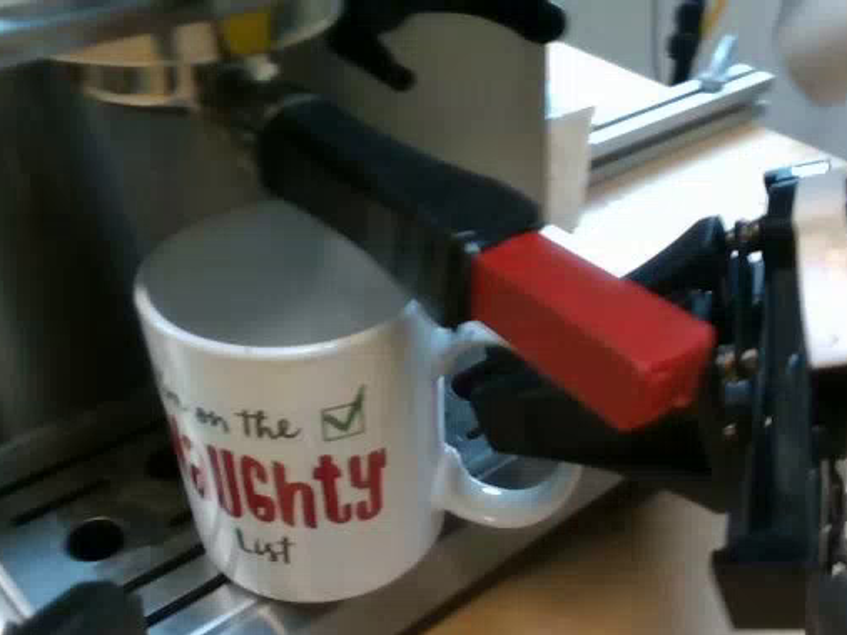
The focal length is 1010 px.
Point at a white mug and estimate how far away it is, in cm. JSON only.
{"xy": [301, 371], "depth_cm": 24.9}
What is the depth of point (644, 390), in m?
0.18
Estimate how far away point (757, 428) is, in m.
0.22
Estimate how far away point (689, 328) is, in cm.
18.7
